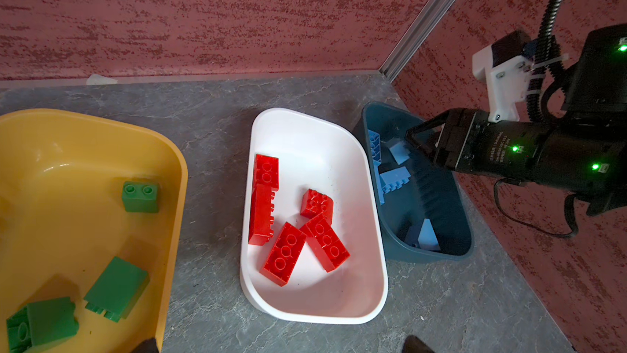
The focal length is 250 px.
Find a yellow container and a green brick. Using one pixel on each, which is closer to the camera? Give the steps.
Yellow container: at (31, 224), depth: about 23.5 cm
Green brick: at (114, 293), depth: about 20.9 cm
Compare the depths: 20.9 < 23.5
Answer: green brick
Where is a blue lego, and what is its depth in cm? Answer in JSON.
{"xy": [420, 238], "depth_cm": 35.9}
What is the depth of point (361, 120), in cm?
38.5
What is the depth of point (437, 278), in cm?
38.4
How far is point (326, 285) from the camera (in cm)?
31.3
